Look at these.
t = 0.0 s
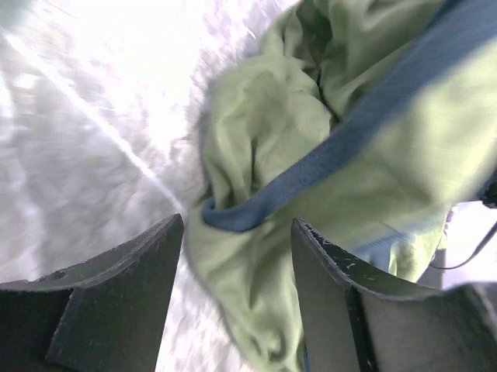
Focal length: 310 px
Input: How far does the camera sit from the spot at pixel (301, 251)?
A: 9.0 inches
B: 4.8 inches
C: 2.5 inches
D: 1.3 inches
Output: B: 4.8 inches
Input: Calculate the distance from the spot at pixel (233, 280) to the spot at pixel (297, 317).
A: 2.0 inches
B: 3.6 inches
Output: A: 2.0 inches
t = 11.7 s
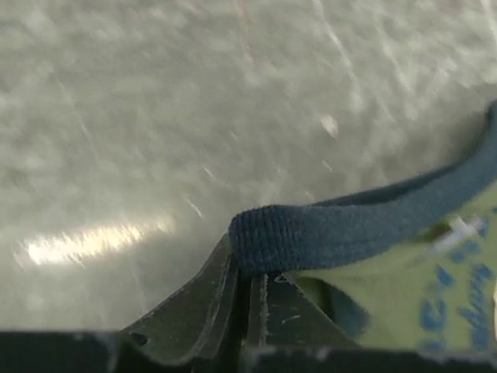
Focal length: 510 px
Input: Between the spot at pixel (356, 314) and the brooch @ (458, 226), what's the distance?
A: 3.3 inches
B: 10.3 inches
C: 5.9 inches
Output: A: 3.3 inches
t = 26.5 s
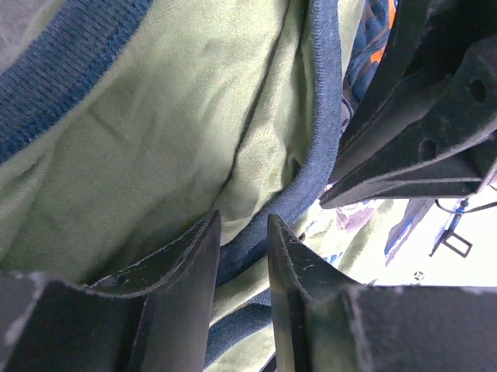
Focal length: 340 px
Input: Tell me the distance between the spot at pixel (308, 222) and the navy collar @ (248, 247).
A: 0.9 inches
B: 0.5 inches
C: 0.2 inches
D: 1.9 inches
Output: D: 1.9 inches
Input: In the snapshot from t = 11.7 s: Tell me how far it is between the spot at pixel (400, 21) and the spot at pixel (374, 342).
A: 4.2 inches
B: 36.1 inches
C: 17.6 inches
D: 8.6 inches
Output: D: 8.6 inches
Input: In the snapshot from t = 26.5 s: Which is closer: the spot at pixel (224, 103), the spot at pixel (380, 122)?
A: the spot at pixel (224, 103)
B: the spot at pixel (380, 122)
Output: A: the spot at pixel (224, 103)
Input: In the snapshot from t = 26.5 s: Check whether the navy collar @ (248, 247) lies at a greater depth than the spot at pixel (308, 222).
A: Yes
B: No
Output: B: No
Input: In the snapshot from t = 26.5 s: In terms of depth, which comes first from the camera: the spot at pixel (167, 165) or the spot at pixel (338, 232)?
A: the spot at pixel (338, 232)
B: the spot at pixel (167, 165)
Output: B: the spot at pixel (167, 165)
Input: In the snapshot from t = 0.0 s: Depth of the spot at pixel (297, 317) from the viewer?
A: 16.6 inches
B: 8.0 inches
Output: B: 8.0 inches
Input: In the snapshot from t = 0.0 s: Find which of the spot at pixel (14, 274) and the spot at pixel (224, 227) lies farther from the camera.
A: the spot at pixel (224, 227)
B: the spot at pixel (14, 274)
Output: A: the spot at pixel (224, 227)
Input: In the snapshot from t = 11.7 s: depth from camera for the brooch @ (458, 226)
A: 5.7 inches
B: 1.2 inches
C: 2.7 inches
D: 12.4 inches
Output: D: 12.4 inches
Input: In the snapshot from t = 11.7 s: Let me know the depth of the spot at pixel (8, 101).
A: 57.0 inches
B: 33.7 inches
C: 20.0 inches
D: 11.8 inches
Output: D: 11.8 inches
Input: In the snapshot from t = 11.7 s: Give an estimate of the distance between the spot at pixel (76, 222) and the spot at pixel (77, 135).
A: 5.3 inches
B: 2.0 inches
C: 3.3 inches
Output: B: 2.0 inches
